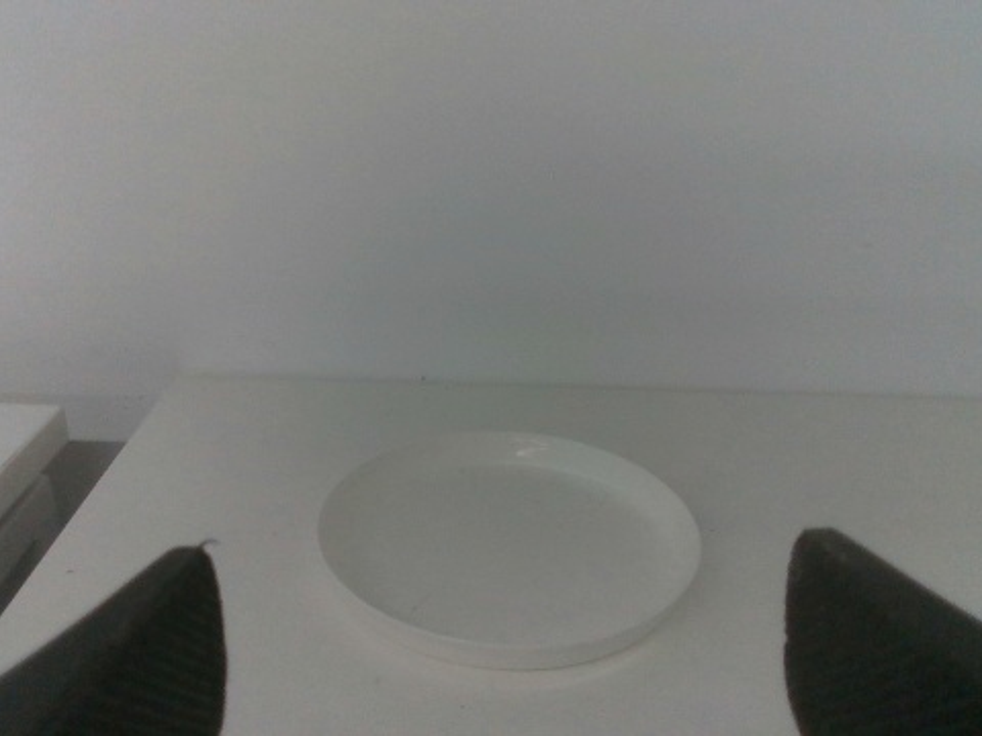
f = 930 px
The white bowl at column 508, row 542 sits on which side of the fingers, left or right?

Right.

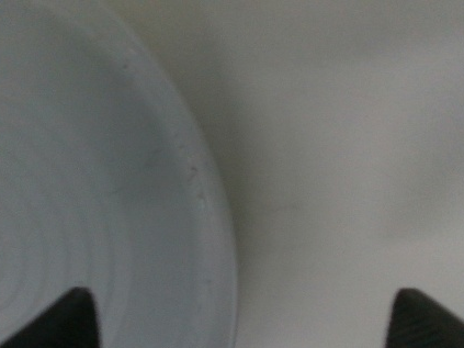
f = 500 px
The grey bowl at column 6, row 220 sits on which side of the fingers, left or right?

Left.

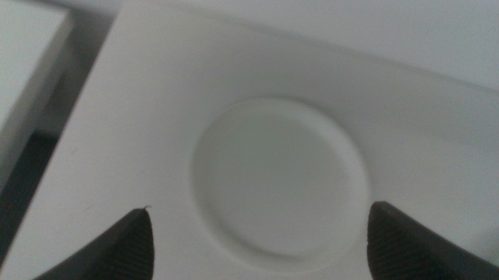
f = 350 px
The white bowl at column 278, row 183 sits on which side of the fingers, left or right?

Right.

